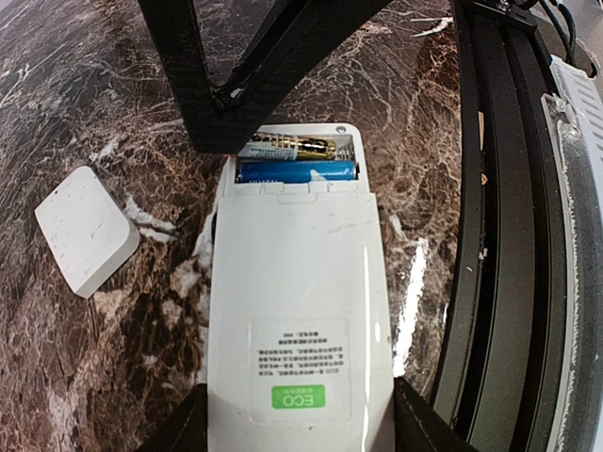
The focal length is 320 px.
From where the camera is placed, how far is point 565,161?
0.127 meters

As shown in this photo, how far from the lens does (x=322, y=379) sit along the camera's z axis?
0.274 feet

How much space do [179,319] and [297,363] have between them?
0.048 metres

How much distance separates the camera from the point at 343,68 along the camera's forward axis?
0.160 m

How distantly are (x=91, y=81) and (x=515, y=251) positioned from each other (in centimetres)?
25.8

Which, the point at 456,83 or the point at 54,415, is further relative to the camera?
the point at 456,83

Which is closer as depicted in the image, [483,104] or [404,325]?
[404,325]

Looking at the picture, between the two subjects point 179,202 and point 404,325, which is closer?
point 404,325

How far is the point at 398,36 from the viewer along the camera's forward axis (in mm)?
175

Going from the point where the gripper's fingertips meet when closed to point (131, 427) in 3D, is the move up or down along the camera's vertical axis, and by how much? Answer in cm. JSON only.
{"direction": "down", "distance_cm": 1.9}

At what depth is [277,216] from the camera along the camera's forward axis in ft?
0.345

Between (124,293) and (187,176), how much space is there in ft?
0.183

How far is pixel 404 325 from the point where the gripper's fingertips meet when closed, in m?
0.044

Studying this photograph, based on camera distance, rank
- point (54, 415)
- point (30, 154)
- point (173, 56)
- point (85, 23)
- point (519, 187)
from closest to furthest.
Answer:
point (173, 56) < point (54, 415) < point (519, 187) < point (30, 154) < point (85, 23)

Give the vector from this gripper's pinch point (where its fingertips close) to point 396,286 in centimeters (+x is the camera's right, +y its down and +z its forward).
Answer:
(3.5, -3.3, 1.9)

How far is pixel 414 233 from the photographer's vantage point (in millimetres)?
120

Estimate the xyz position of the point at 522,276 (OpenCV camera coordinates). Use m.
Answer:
(0.094, 0.020, 0.109)

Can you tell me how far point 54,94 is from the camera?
0.171m

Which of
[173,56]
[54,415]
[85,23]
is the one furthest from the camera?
[85,23]

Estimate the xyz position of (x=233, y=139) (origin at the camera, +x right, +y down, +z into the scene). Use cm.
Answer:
(-1.9, -2.8, 9.8)

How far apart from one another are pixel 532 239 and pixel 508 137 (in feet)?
0.188

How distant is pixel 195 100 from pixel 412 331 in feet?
0.335

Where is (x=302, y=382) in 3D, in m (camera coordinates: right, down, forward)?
(0.003, 0.043, 0.083)

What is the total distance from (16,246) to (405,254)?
184 millimetres

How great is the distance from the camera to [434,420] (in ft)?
0.212

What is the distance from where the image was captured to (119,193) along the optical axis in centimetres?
13.2

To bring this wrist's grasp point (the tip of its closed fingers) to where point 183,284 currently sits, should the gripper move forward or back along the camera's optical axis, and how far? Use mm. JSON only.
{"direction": "forward", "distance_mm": 22}
